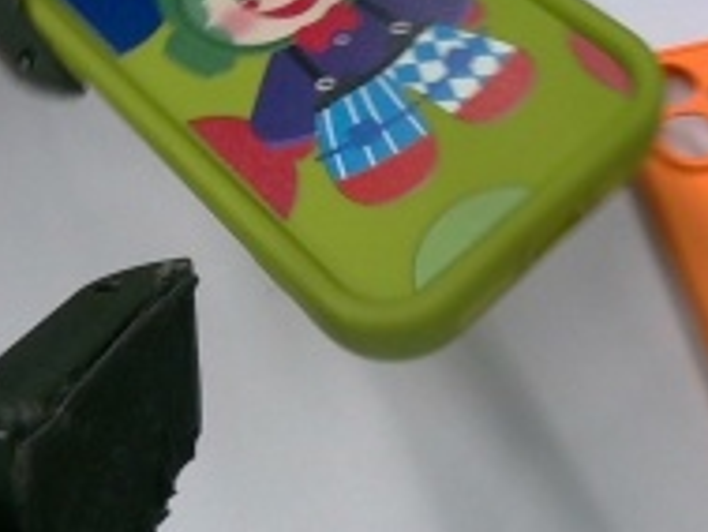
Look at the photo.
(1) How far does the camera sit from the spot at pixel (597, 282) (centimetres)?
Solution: Approximately 21.8 cm.
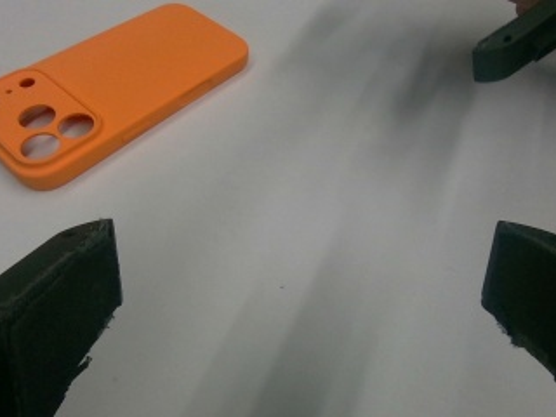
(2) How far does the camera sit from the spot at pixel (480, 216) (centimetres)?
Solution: Approximately 20.0 cm.
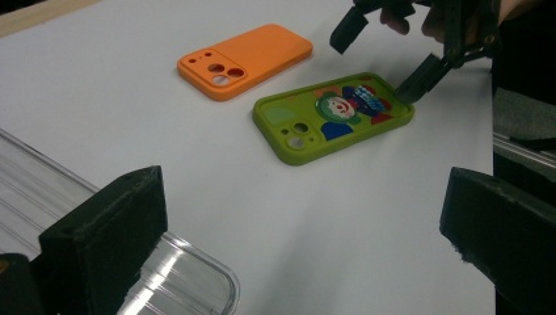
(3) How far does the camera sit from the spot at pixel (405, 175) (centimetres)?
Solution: Approximately 24.2 cm.
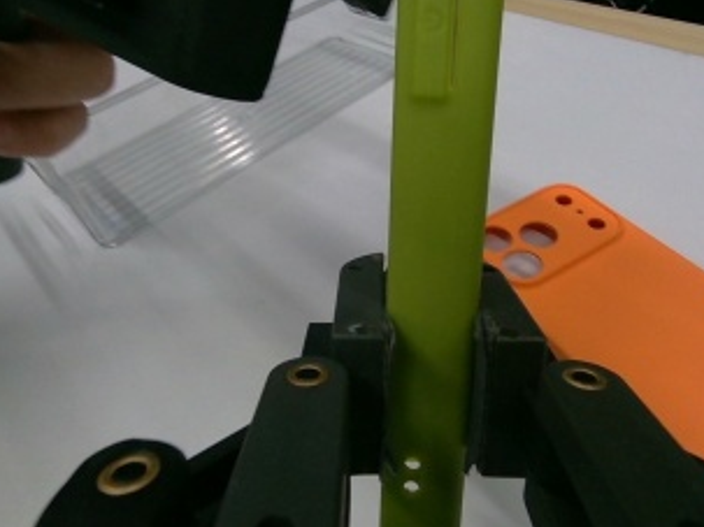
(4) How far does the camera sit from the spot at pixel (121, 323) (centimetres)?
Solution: Approximately 24.4 cm.
